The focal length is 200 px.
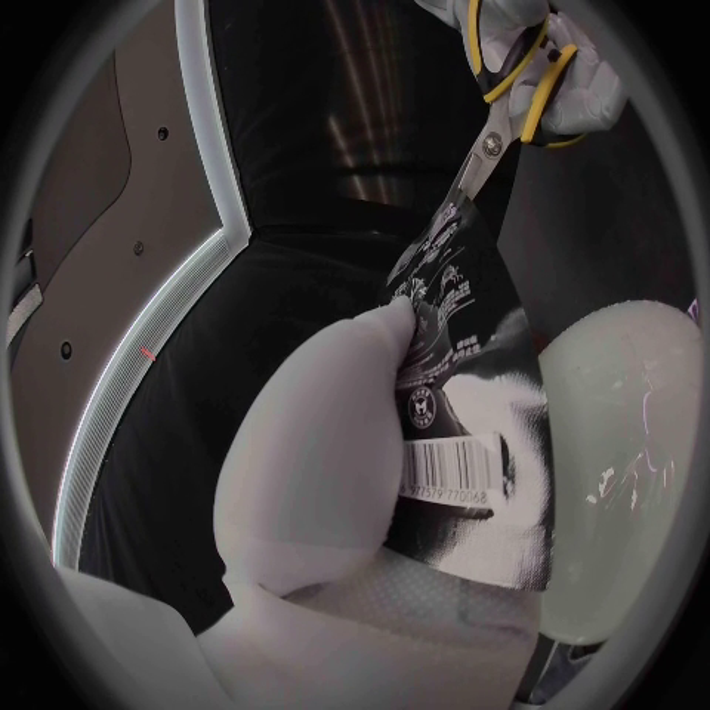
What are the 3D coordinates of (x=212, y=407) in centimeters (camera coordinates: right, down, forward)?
(-57.8, 17.7, 66.9)

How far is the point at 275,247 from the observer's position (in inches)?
46.40

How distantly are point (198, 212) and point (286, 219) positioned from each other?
54.5cm

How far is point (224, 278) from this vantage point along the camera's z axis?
109.1 centimetres

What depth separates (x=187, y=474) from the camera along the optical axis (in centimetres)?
53.3

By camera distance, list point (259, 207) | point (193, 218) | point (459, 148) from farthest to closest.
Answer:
point (259, 207) → point (193, 218) → point (459, 148)

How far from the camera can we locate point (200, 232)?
91.6 cm

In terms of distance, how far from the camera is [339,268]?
100.3 cm

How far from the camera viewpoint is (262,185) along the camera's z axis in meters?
0.97

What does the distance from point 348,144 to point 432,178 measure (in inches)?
16.21

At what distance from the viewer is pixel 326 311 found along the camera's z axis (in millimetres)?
868

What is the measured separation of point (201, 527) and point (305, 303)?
2.736ft

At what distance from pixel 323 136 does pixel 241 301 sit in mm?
788

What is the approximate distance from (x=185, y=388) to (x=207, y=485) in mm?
408

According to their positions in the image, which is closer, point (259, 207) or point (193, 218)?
point (193, 218)

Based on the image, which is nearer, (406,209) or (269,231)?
(406,209)

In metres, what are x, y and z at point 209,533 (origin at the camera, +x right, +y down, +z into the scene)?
(-0.479, 0.470, 0.444)

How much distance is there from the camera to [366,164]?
0.80m

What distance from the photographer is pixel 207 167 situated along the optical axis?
30.09 inches

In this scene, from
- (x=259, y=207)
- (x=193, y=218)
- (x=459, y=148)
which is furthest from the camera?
(x=259, y=207)

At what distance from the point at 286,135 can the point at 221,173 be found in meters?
0.45

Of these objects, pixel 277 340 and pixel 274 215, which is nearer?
pixel 277 340

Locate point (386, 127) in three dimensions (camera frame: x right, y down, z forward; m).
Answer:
(0.129, -0.782, 0.664)
